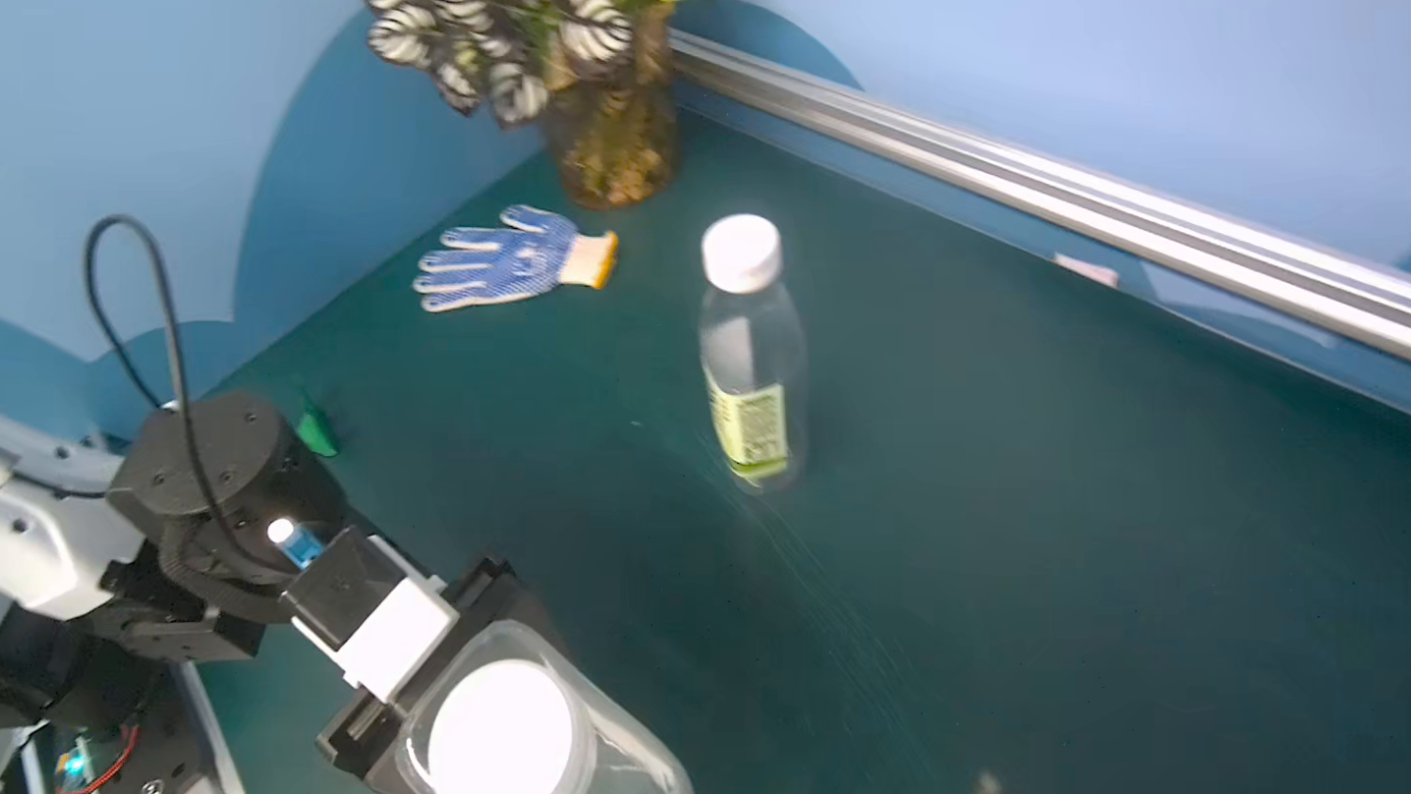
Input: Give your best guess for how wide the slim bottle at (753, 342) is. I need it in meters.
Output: 0.061 meters
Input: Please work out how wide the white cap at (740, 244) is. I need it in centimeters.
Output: 4.1 centimeters
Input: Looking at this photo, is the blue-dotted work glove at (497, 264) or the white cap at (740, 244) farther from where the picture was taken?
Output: the blue-dotted work glove
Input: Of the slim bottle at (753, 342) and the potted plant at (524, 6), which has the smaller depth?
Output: the slim bottle
